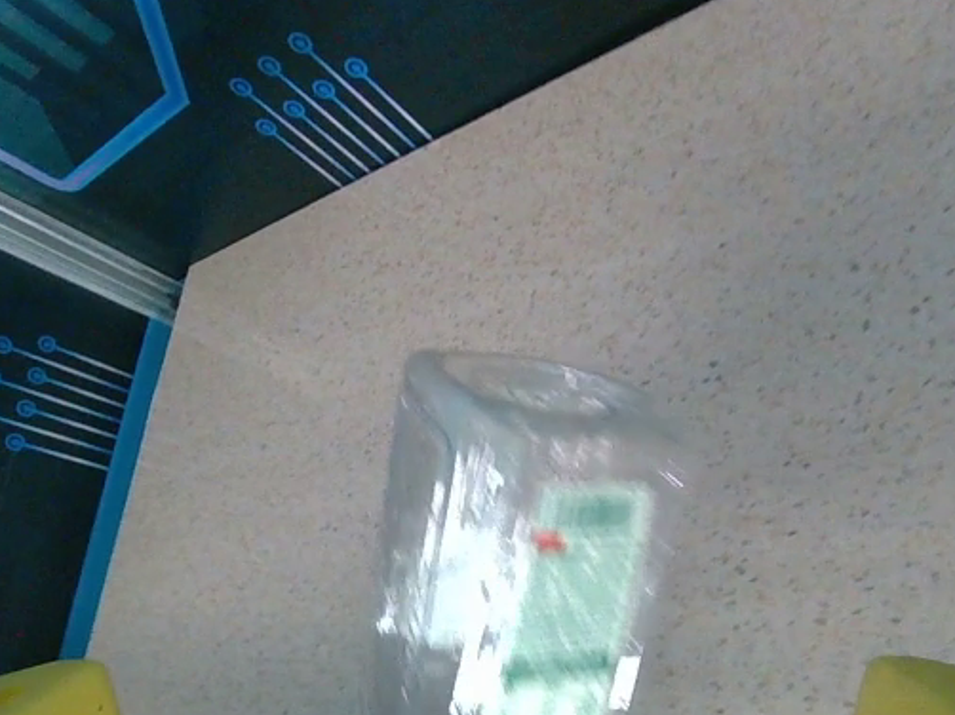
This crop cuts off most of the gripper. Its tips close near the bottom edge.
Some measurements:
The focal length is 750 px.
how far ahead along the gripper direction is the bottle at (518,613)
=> ~4.8 cm
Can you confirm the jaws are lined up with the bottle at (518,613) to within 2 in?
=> Yes
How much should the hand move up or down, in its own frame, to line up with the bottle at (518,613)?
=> Down by 2.8 cm
